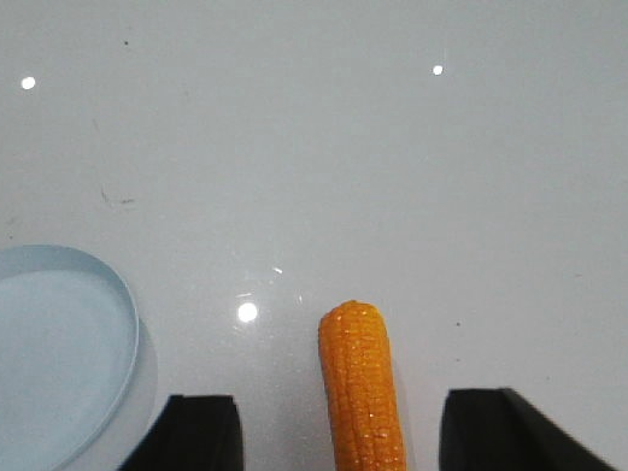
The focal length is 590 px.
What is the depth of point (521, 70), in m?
0.54
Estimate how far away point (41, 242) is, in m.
0.46
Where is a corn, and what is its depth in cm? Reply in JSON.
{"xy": [364, 413], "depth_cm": 32.9}
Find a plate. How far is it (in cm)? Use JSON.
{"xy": [30, 368], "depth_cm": 40.3}
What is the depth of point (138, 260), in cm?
44.8
